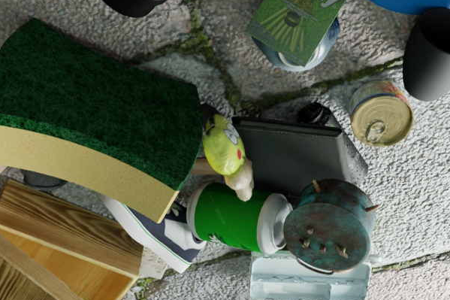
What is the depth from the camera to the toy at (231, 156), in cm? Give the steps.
Opposite edges: (210, 116), (247, 201)
True size across the line of sight ≈ 12.1 cm
Apparent size = √((247 - 210)² + (201 - 116)²) = 93 px
Focal length ≈ 690 px
Distance = focal length · true size / apparent size = 690 · 12.1 / 93 = 89.8 cm
